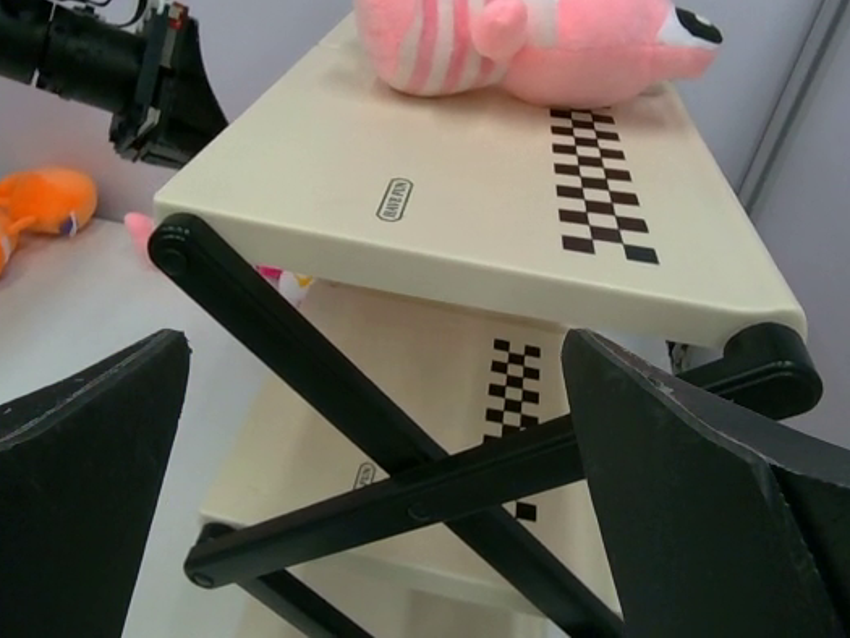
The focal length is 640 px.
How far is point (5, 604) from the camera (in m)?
0.079
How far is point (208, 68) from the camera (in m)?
0.870
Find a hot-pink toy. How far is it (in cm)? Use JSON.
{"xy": [582, 29], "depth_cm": 30.8}
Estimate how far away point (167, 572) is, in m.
0.554
